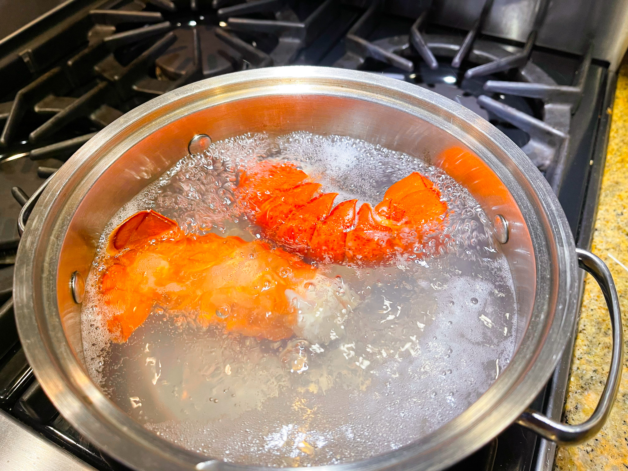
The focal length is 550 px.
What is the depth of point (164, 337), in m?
0.312
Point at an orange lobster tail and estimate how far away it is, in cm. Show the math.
Position in the image: (339, 221)
Opposite edges: (245, 206), (439, 220)
Apparent span = √((439 - 245)² + (220 - 206)²) = 195 px
Physical span ≈ 12.5 cm
Distance = focal length · physical span / apparent span = 550 · 12.5 / 195 = 35.3 cm
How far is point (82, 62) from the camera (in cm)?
43.1
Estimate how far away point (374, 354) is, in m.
0.304
